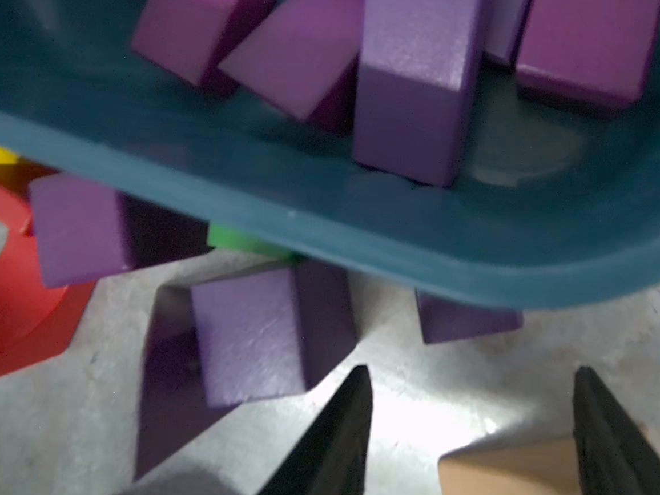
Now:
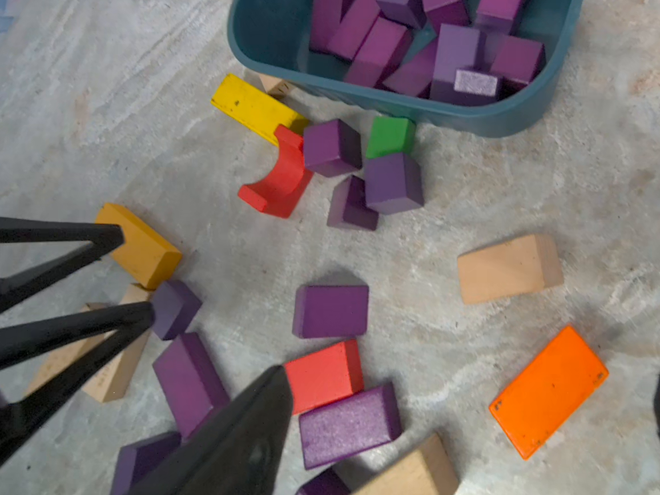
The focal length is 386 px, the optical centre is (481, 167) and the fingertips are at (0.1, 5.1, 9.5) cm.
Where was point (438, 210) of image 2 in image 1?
[391, 354]
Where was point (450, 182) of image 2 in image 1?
[413, 296]
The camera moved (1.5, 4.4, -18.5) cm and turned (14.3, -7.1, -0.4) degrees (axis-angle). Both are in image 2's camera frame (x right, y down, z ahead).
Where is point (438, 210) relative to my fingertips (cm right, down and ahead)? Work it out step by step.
In image 1: (391, 354)
Lens distortion: small
Without the rotation = (391, 354) rotated by (-14.3, 7.1, 0.4) degrees = (428, 485)
Parallax in y = 485 − 210 = 275 px
Pixels from centre = 485 − 167 = 318 px
Depth = (focal length × move down − pixels from centre × move ahead) ÷ parallax = (386 × 4.4 − 318 × (-18.5)) ÷ 275 = (1698.4 − (-5883)) ÷ 275 = 7581.4 ÷ 275 = 27.6 cm
Right of the camera ≈ -3.1 cm
Down from the camera ≈ 2.8 cm
Offset = (right, down, depth) − fingertips = (-3.1, 2.8, 27.6) − (0.1, 5.1, 9.5) = (-3.2, -2.3, 18.1) cm
Is that point where the fingertips would close? no
